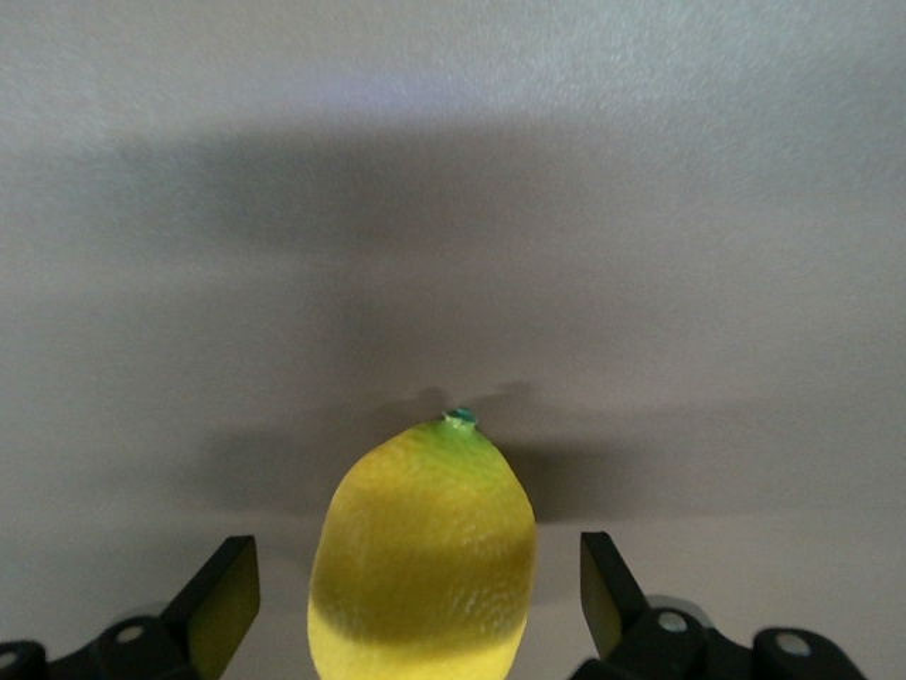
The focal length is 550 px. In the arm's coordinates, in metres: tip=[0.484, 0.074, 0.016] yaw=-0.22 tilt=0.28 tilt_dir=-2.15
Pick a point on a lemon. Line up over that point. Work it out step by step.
Lemon: pixel (421, 553)
Where the gripper would land: (420, 541)
Offset right in the picture ≈ 0.005 m
Offset up in the picture ≈ 0.021 m, ignoring height (the point only appears below the landing spot because of the viewpoint)
Picture right, in the arm's axes = (cos(yaw), sin(yaw)) = (cos(-0.22), sin(-0.22)) = (0.976, -0.218)
Picture up, in the arm's axes = (-sin(yaw), cos(yaw)) = (0.218, 0.976)
Move = offset right × picture right + offset up × picture up = 0.005 × (0.976, -0.218) + 0.021 × (0.218, 0.976) = (0.009, 0.019) m
Goal = tip + move = (0.484, 0.074) + (0.009, 0.019) = (0.493, 0.093) m
Length of the move = √(0.009² + 0.019²) = 0.021 m
Lined up before moving (within 0.02 m)? 0.021 ≥ 0.02, so no
